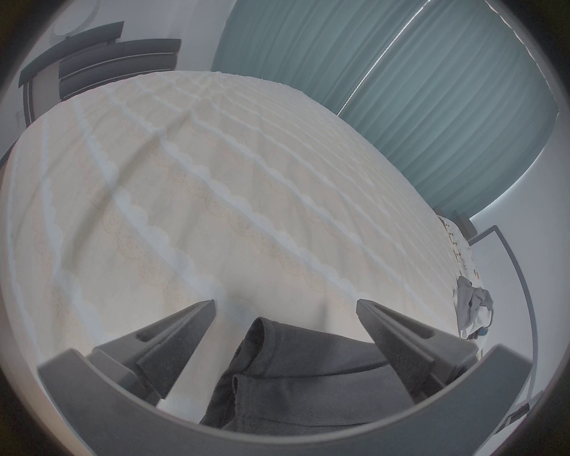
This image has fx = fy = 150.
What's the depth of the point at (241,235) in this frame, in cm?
Roughly 13.4 centimetres.

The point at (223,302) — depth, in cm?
I'd say 10.0 centimetres.

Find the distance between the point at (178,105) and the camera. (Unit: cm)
It's about 19.7 centimetres away.

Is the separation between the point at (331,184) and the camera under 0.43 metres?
Yes.

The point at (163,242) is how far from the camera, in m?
I'd estimate 0.099 metres.

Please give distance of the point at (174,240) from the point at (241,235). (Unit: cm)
I get 5.6 centimetres.

